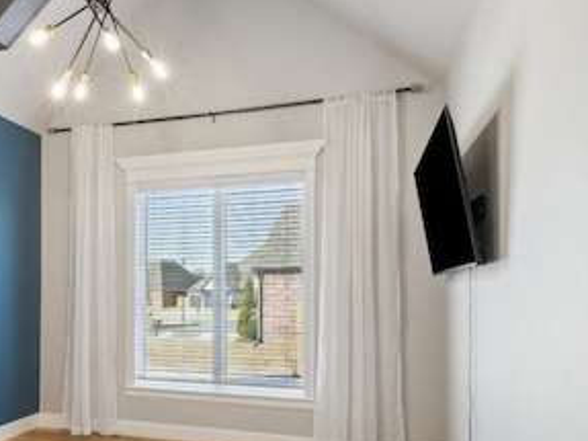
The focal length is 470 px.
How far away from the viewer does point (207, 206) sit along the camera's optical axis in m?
3.99

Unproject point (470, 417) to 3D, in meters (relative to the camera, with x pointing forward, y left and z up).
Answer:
(2.55, -0.91, -1.07)

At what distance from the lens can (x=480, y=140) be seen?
8.29ft

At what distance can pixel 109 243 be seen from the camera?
3.85 meters

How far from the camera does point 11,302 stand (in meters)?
3.64

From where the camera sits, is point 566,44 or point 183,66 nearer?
point 566,44

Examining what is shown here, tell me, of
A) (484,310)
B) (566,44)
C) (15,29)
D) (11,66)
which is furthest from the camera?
(11,66)

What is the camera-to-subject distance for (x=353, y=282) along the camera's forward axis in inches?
136

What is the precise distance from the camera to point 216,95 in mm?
3960

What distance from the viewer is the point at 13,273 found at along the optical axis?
12.1 ft

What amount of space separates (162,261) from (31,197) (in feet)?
4.41

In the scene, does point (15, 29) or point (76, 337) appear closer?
point (15, 29)

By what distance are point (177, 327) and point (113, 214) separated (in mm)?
1121

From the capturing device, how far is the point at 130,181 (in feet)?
13.2

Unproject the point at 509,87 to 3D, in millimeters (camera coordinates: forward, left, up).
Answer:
(2112, -795, 483)

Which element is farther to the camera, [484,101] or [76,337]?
[76,337]

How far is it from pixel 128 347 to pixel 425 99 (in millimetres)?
3029

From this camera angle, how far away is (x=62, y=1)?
3478 millimetres

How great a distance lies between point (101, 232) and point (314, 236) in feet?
5.90

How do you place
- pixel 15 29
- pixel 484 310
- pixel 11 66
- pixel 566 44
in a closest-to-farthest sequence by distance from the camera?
pixel 566 44 → pixel 484 310 → pixel 15 29 → pixel 11 66

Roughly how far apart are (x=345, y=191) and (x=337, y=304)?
32.4 inches

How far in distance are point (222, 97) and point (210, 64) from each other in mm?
293

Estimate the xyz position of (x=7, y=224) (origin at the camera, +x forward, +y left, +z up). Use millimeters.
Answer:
(3673, 2449, -32)
